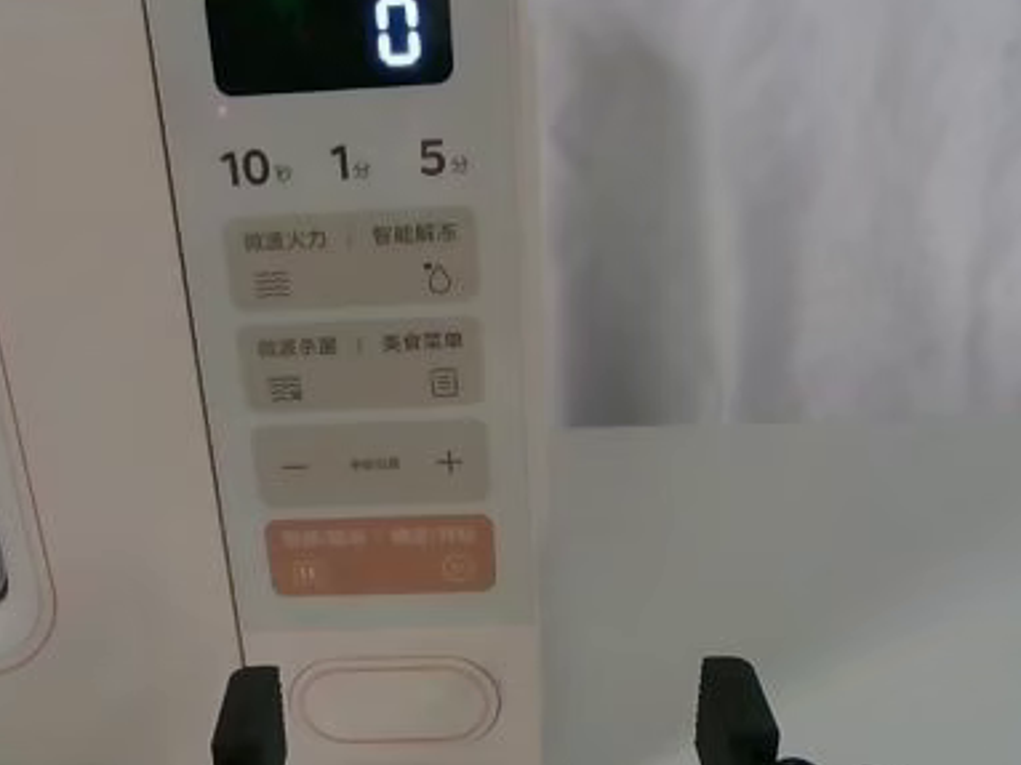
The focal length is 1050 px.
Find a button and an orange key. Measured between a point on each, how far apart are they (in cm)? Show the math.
Button: at (395, 702), depth ≈ 28.8 cm
Orange key: at (379, 558), depth ≈ 27.2 cm
Offset across the image ≈ 4.3 cm
Depth offset = 28.8 - 27.2 = 1.6 cm
Total distance = sqrt(offset across the image^2 + depth offset^2) = sqrt(4.3^2 + 1.6^2) = 4.6 cm
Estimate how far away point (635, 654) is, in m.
0.368
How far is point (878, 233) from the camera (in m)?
0.584
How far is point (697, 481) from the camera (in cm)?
48.0
